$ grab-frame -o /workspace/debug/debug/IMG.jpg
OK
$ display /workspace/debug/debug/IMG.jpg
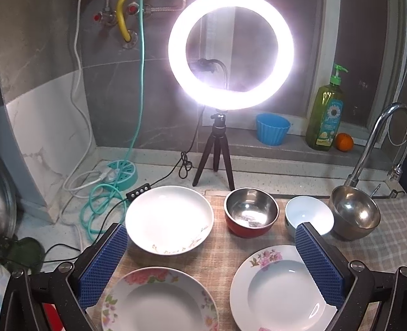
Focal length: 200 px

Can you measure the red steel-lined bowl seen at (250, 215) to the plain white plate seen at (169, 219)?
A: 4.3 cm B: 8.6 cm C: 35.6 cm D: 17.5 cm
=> D
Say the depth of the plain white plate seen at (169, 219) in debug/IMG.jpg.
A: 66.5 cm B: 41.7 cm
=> B
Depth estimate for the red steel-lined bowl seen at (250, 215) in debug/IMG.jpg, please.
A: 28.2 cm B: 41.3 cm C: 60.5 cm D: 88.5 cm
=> B
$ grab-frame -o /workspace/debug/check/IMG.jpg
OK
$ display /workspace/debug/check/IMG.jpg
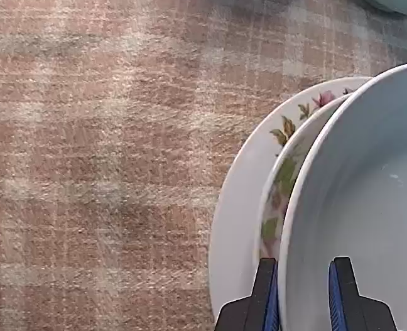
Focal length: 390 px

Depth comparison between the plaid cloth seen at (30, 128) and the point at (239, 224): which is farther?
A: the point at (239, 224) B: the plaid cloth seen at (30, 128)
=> B
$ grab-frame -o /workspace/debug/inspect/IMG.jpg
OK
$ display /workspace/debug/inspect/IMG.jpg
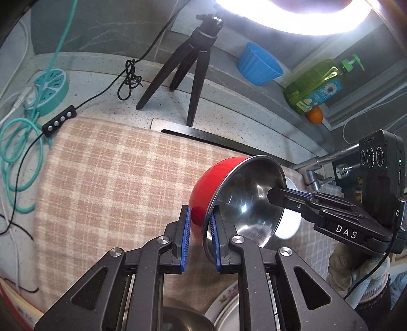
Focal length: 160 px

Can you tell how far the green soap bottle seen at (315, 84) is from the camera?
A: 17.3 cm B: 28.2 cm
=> B
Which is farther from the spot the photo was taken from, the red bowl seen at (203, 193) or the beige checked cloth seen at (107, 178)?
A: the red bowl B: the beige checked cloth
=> B
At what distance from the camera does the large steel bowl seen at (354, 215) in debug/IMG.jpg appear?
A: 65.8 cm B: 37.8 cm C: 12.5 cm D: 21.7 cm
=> B
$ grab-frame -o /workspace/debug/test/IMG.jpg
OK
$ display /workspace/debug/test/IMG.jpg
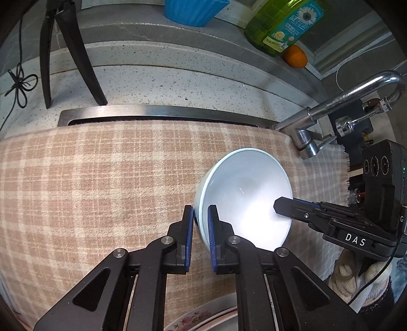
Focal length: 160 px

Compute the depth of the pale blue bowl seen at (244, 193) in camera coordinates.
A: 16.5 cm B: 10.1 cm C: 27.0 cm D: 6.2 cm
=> A
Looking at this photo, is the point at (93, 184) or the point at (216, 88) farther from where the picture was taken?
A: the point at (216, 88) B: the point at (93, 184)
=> A
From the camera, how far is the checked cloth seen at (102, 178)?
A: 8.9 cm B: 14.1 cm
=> B
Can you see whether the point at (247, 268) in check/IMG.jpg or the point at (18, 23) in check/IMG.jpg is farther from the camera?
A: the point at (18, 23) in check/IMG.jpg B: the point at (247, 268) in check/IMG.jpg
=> A
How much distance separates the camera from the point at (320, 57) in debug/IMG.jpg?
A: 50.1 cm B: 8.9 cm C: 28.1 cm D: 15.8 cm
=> A
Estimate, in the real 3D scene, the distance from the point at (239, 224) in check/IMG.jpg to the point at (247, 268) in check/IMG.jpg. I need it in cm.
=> 1.9 cm
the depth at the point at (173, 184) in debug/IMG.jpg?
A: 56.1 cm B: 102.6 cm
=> A
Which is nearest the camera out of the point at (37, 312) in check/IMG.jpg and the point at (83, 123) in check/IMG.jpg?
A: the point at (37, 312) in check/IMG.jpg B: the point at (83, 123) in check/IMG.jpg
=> A
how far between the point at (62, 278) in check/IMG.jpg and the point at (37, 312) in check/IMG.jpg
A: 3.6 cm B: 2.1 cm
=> B
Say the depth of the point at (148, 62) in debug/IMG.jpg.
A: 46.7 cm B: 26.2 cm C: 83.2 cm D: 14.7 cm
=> A
